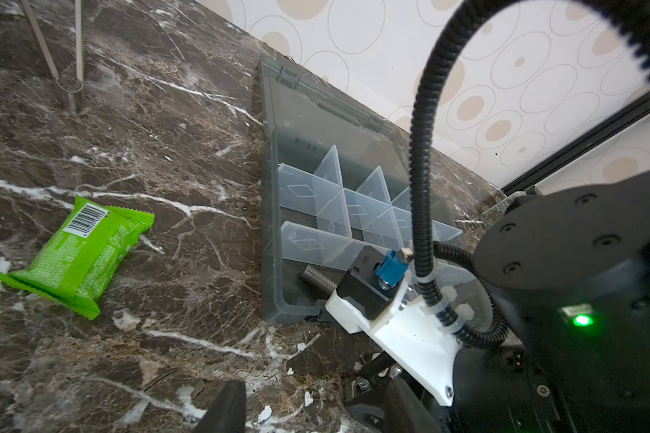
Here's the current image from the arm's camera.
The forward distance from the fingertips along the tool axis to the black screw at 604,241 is 2.0 cm.
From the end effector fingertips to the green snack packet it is 17.2 cm.
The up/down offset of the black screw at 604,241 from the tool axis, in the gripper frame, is 4.6 cm up.
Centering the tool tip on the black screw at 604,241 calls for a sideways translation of 9.9 cm to the right.
